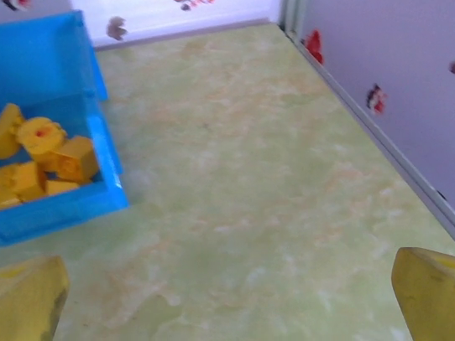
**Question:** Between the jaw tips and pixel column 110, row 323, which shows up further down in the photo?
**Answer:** pixel column 110, row 323

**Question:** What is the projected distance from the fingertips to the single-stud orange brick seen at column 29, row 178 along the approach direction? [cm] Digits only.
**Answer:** 21

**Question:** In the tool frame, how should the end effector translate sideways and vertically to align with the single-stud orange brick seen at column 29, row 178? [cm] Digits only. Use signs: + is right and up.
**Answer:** -19, -10

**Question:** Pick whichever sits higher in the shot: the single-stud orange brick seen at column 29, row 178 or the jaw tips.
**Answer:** the single-stud orange brick seen at column 29, row 178

